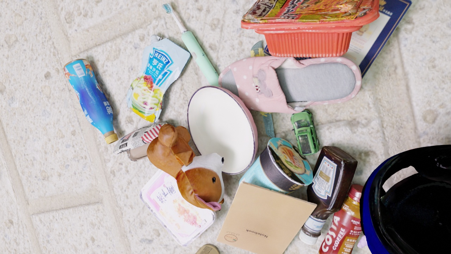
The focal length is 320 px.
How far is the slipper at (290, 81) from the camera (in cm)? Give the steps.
Edge pixels: (218, 84), (360, 86)
True size across the view ≈ 25.8 cm
Size in the image = √((360 - 218)² + (86 - 84)²) = 142 px
Distance = focal length × true size / size in the image = 320 × 25.8 / 142 = 58.1 cm
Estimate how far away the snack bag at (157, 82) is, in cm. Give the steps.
Edge pixels: (172, 41), (135, 113)
True size across the view ≈ 18.4 cm
Size in the image = √((172 - 135)² + (113 - 41)²) = 81 px
Distance = focal length × true size / size in the image = 320 × 18.4 / 81 = 72.7 cm
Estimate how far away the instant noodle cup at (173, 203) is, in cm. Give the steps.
Edge pixels: (146, 183), (202, 233)
True size across the view ≈ 17.7 cm
Size in the image = √((202 - 146)² + (233 - 183)²) = 75 px
Distance = focal length × true size / size in the image = 320 × 17.7 / 75 = 75.5 cm
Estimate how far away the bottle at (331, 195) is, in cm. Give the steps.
Edge pixels: (341, 149), (308, 244)
True size across the view ≈ 19.4 cm
Size in the image = √((341 - 308)² + (244 - 149)²) = 101 px
Distance = focal length × true size / size in the image = 320 × 19.4 / 101 = 61.5 cm
